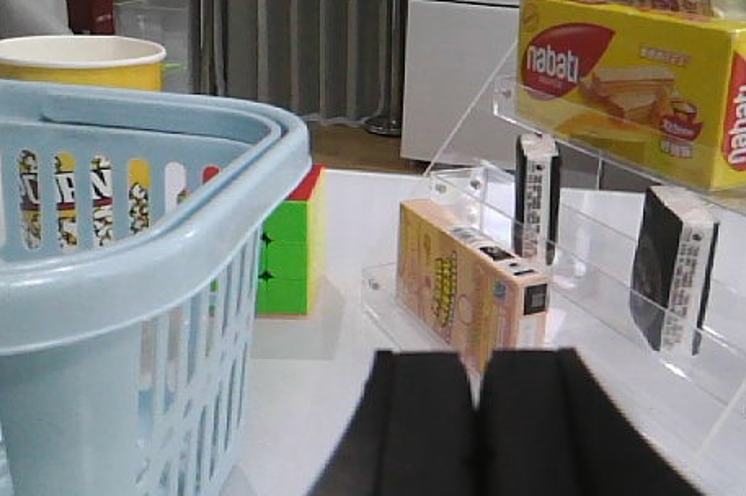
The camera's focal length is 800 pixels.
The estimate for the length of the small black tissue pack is 86 millimetres.
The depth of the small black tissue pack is 408 millimetres.
